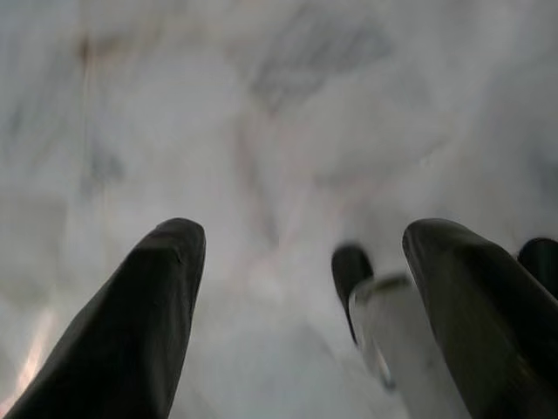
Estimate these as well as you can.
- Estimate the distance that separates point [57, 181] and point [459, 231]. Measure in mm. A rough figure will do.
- 868 mm.
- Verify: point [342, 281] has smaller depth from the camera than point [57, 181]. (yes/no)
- Yes.
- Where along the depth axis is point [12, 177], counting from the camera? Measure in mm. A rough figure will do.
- 801 mm.
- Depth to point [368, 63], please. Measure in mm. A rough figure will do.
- 614 mm.
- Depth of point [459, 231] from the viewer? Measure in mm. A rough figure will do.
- 87 mm.
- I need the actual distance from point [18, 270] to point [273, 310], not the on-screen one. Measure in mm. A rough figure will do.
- 596 mm.
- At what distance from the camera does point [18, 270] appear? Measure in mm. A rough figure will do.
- 798 mm.
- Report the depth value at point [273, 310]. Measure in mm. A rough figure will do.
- 674 mm.
